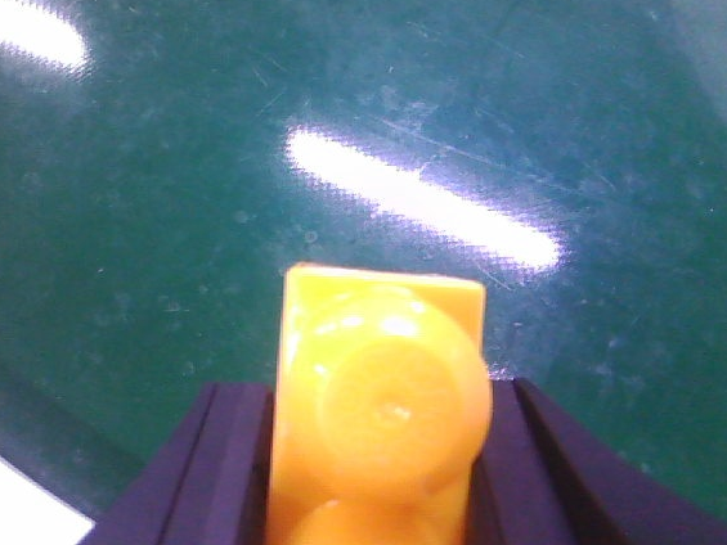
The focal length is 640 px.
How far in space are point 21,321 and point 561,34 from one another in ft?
1.30

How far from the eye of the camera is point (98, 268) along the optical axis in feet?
1.13

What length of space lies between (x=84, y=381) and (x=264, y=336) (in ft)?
0.29

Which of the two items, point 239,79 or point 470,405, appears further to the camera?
point 239,79

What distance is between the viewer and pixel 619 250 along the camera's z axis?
379mm

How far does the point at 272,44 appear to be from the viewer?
43.2cm

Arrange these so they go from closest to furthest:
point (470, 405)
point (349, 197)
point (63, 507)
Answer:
point (470, 405), point (63, 507), point (349, 197)

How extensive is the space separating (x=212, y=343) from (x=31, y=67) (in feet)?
0.74

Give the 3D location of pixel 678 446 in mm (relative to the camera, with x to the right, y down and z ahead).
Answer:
(160, 88, 328)

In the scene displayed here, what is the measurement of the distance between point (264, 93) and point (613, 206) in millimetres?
231

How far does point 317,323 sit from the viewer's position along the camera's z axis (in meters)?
0.10

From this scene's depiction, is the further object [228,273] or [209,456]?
[228,273]

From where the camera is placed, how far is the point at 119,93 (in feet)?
1.32

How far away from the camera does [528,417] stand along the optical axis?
0.10 metres

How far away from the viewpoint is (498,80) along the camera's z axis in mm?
435

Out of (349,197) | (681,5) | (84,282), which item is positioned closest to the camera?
(84,282)

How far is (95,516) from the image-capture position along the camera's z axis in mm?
295

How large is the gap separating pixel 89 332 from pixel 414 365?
0.28m

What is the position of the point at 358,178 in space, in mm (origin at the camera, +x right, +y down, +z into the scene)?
(-3, -58, 389)

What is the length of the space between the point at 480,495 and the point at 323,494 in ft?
0.07

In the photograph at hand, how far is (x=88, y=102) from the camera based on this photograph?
0.40 metres

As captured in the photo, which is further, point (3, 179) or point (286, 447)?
point (3, 179)

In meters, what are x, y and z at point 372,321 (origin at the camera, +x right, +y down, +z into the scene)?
(0.001, 0.007, 0.091)
